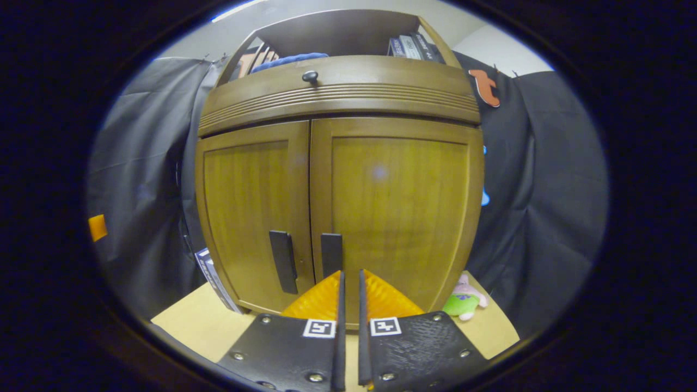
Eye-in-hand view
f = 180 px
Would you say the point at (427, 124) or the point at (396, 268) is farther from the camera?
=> The point at (396, 268) is deeper.
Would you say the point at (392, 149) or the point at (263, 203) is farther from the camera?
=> The point at (263, 203) is deeper.
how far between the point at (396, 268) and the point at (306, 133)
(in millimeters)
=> About 279 mm apart.
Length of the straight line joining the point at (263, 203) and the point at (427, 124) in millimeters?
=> I'd say 290 mm.
